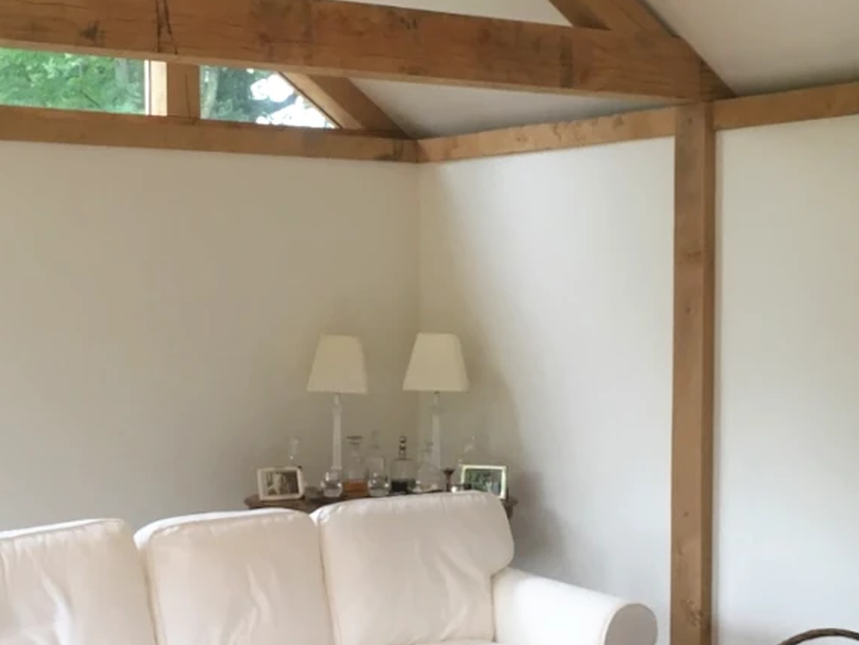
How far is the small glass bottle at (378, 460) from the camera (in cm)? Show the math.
Edge pixels: (372, 431), (383, 497)
Physical span ≈ 26.3 cm
Apparent span = √((383 - 372)² + (497 - 431)²) = 67 px
Focal length ≈ 1460 px
Distance from the camera = focal length · physical span / apparent span = 1460 · 26.3 / 67 = 573.1 cm
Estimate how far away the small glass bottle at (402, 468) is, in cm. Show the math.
Edge pixels: (404, 435), (400, 494)
Physical span ≈ 24.8 cm
Apparent span = √((404 - 400)² + (494 - 435)²) = 59 px
Distance from the camera = focal length · physical span / apparent span = 1460 · 24.8 / 59 = 613.7 cm
